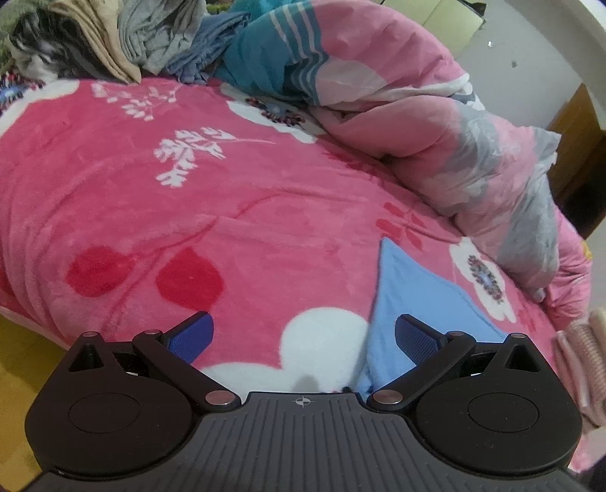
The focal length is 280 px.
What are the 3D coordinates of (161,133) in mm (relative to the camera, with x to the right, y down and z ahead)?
(-160, -130, 272)

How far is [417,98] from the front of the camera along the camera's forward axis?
0.420m

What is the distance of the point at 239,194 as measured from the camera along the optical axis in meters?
0.264

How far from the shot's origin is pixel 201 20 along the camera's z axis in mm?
368

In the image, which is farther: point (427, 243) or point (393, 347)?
point (427, 243)

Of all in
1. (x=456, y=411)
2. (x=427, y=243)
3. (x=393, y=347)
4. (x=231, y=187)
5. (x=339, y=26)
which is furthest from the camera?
(x=427, y=243)

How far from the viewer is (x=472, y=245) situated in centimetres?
59.6

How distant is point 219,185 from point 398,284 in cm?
21.6

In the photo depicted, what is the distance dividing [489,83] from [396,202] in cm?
232.7

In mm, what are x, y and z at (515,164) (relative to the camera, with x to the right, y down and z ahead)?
(476, -190, 487)

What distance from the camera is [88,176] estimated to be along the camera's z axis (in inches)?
6.98

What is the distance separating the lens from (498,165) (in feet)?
1.552

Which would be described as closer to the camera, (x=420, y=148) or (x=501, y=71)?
(x=420, y=148)

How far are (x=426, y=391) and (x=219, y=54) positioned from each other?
1.991ft

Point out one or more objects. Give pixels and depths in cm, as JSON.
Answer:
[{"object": "pink floral blanket", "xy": [227, 189], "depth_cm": 25.9}]

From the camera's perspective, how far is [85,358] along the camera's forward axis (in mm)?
67

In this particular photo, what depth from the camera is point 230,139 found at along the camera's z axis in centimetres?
35.0

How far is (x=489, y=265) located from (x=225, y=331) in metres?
0.659
